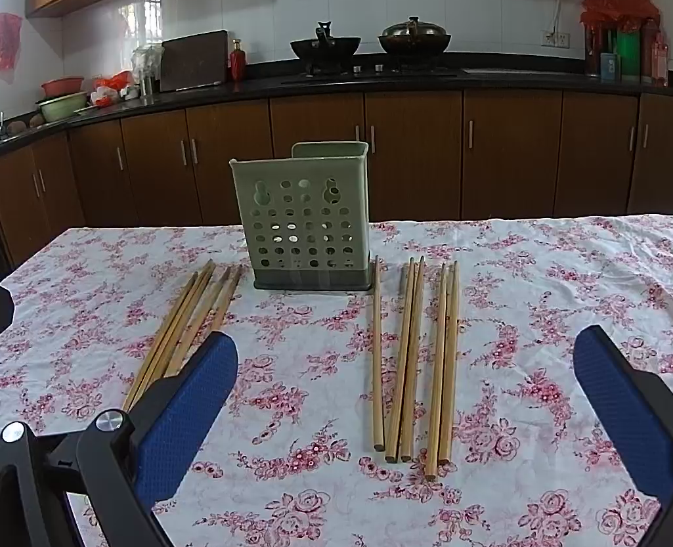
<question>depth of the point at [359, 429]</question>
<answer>0.27 m.</answer>
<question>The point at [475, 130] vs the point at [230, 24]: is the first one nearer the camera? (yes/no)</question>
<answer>Yes</answer>
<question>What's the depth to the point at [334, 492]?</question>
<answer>Depth: 0.23 m.</answer>
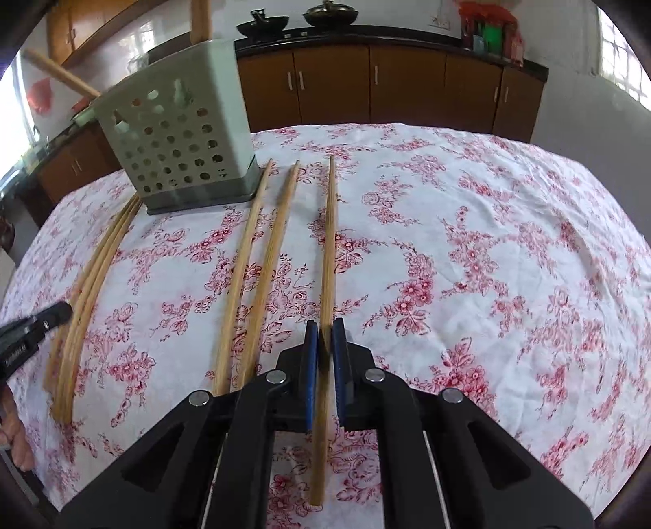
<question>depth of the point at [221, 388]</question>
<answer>0.11 m.</answer>
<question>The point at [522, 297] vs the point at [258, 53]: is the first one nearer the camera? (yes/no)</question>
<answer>Yes</answer>
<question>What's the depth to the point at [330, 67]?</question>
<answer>Depth: 0.98 m.</answer>
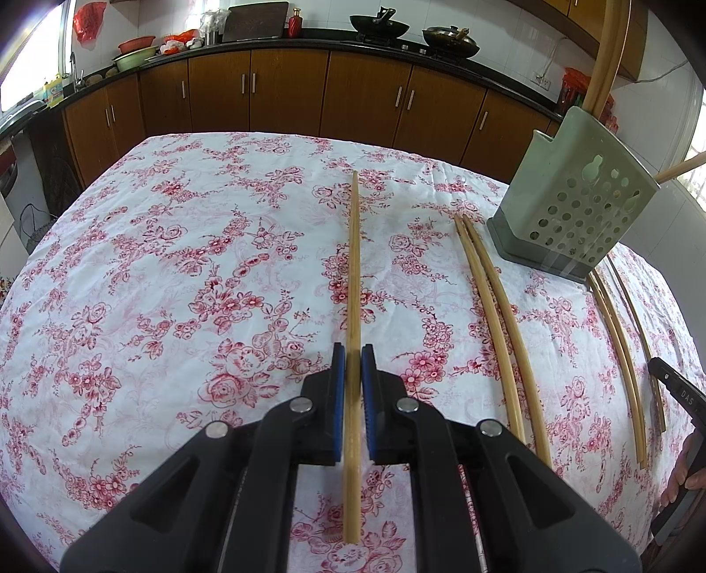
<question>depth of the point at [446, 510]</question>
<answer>0.04 m.</answer>
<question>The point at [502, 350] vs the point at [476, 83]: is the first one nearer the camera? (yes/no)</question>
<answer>Yes</answer>
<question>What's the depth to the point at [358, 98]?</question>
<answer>Depth: 1.06 m.</answer>
